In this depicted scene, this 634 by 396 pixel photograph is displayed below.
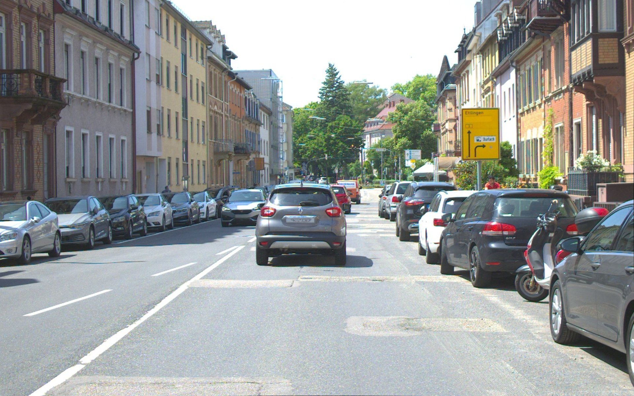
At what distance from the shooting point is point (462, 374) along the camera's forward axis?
9757 mm

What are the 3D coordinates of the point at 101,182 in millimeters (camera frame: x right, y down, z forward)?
(-8873, -477, 47136)

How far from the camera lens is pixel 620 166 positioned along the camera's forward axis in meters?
34.9

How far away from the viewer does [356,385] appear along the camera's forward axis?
9.22 meters

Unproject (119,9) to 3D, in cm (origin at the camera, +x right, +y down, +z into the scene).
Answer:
(-870, -816, 5031)

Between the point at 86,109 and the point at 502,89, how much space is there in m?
32.2

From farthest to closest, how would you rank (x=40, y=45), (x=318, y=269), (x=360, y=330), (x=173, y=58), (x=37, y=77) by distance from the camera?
(x=173, y=58), (x=40, y=45), (x=37, y=77), (x=318, y=269), (x=360, y=330)

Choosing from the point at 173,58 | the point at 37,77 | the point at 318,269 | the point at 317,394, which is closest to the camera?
the point at 317,394

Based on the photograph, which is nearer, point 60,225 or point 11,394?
point 11,394

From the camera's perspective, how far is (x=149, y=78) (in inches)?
2192

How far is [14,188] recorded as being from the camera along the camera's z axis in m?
36.6

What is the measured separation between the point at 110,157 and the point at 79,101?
584 centimetres

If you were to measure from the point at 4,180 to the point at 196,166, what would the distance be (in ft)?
124

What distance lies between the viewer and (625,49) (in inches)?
1252

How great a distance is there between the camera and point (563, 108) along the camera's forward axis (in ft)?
146

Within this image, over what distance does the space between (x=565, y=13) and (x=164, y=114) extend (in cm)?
2342

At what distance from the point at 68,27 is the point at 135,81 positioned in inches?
458

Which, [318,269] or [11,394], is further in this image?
[318,269]

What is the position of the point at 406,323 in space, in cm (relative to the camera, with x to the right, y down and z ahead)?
(109, 153, 1338)

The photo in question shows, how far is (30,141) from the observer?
37.4m

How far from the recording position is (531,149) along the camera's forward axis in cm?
5594

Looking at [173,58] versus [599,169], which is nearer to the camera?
[599,169]

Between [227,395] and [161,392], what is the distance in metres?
0.53
